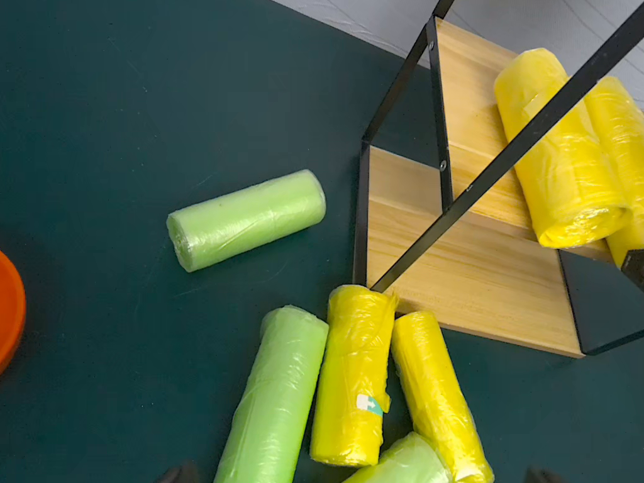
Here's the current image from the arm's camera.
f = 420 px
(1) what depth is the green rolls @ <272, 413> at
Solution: ~304 millimeters.
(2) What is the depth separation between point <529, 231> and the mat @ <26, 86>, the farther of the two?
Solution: ~148 millimeters.
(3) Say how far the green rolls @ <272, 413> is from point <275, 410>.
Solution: ~3 millimeters.
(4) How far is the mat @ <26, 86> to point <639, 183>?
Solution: ~513 millimeters.
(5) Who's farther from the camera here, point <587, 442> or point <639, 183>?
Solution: Point <587, 442>.
